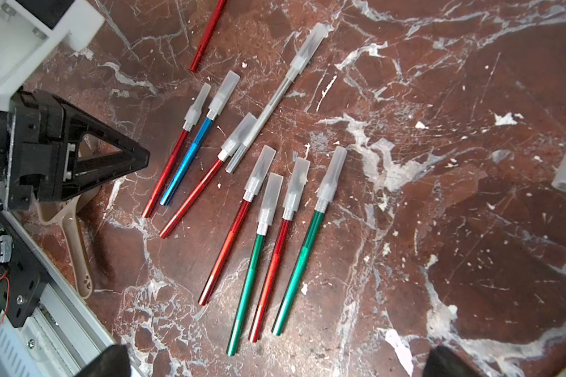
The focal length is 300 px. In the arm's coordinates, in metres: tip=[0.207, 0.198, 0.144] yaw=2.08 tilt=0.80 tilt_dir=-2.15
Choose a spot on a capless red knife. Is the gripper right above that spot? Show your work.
Capless red knife: at (214, 21)
Going straight down, the gripper lands at: (357, 304)
Offset right in the picture ≈ -0.133 m
Offset up in the picture ≈ 0.258 m
Picture right, in the arm's axes = (cos(yaw), sin(yaw)) = (cos(2.08), sin(2.08)) = (-0.487, 0.873)
Picture up, in the arm's axes = (-sin(yaw), cos(yaw)) = (-0.873, -0.487)
Move = offset right · picture right + offset up · picture up = -0.133 · (-0.487, 0.873) + 0.258 · (-0.873, -0.487) = (-0.160, -0.242) m
Target = tip + move = (0.207, 0.198) + (-0.160, -0.242) = (0.047, -0.044) m
Distance to move = √((-0.160)² + (-0.242)²) = 0.290 m
Lined up (within 0.02 m)? 0.290 ≥ 0.02, so no
